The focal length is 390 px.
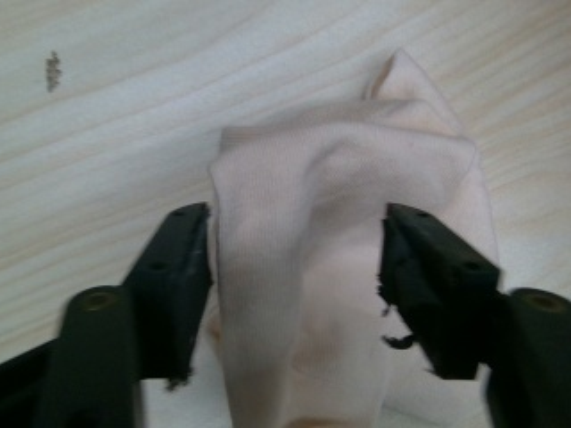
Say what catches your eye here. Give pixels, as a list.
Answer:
- beige cloth (332, 232)

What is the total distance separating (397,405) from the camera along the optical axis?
0.513 feet

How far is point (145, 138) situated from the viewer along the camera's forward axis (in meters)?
0.152

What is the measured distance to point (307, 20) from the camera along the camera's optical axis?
15.8 cm

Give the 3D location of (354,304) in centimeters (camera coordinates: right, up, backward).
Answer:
(2.3, -3.1, -13.3)

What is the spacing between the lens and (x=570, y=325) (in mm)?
64

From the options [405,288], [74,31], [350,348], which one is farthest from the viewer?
[74,31]

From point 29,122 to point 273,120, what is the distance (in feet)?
0.322

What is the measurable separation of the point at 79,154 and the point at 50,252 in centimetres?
4.1

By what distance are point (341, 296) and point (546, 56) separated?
13.3cm

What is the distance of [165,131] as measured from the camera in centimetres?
15.3

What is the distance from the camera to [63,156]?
5.90 inches

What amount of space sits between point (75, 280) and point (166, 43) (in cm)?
10.2

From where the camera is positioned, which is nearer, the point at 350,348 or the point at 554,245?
the point at 350,348

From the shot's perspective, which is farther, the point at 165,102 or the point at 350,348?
the point at 165,102

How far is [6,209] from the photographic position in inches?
5.83

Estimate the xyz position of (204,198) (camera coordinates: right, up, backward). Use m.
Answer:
(-0.033, 0.006, -0.154)

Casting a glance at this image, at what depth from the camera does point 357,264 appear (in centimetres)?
13.1
